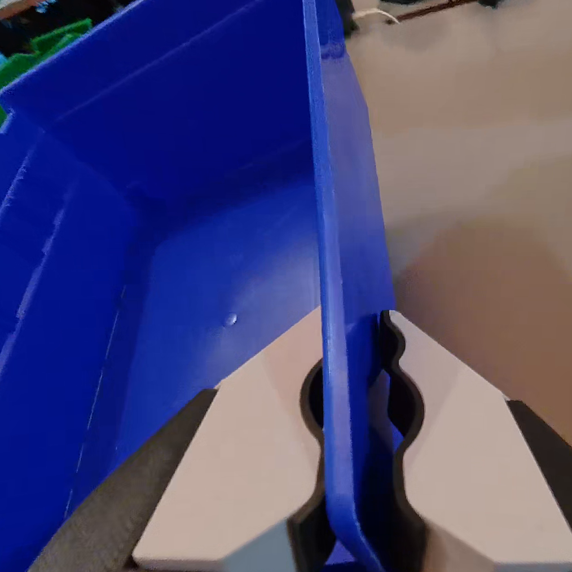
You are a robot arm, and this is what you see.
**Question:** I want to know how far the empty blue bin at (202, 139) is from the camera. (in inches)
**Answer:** 12.9 inches.

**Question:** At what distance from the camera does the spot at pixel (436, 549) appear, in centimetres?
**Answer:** 6.0 centimetres.

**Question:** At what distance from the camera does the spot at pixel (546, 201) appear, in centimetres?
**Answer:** 27.6 centimetres.

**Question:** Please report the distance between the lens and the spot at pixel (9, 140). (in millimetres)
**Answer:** 313 millimetres.

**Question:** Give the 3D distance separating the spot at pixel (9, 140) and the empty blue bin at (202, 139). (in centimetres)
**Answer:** 10.6 centimetres.

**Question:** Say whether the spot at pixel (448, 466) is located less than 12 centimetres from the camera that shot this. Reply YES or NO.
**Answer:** YES.

